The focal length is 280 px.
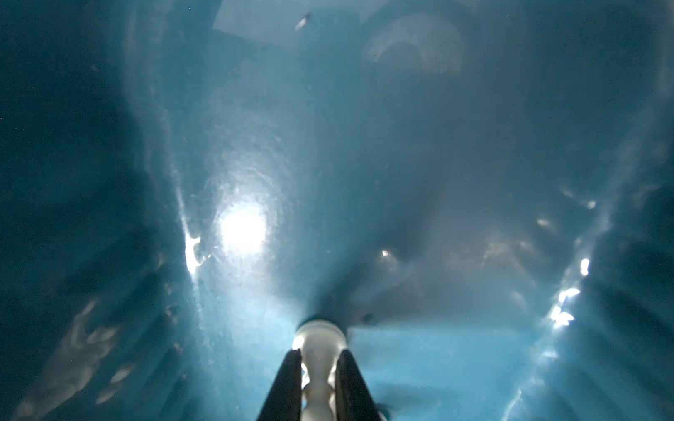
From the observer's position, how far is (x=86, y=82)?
57mm

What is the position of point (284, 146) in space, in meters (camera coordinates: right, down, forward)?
(-0.015, -0.017, 0.077)

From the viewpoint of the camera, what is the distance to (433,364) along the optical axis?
11.4 centimetres

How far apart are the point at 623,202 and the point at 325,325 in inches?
3.81

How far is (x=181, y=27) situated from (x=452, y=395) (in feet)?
0.51

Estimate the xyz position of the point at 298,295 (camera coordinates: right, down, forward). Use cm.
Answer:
(-1.4, 2.8, 9.9)

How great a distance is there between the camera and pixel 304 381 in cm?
9.0

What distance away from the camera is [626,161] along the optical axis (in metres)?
0.08

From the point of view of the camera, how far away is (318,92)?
0.07 m

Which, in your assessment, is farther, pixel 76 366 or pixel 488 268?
pixel 488 268

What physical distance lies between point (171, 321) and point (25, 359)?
0.144 ft

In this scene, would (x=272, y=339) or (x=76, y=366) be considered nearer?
(x=76, y=366)

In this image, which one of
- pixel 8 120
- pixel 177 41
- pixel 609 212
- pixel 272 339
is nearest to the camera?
pixel 8 120

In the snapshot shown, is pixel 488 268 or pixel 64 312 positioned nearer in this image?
pixel 64 312

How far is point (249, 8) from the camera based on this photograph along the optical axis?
6.3 cm

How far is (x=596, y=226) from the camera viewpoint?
3.47 inches

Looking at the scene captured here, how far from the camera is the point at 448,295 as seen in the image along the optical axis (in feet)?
0.33

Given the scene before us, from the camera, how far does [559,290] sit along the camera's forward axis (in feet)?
0.32

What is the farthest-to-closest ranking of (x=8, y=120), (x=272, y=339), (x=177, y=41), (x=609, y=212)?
(x=272, y=339)
(x=609, y=212)
(x=177, y=41)
(x=8, y=120)

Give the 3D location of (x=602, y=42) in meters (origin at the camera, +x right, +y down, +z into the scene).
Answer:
(0.062, -0.037, 0.069)

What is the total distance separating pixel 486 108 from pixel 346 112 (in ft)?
0.12

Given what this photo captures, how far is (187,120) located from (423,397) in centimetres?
13.4
